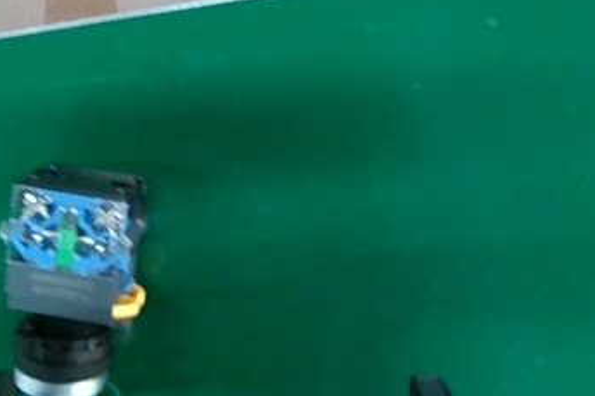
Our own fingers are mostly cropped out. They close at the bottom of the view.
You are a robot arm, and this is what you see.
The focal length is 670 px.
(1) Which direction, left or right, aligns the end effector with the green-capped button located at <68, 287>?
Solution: left
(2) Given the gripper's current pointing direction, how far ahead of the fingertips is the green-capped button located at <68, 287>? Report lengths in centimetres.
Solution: approximately 2.1 centimetres
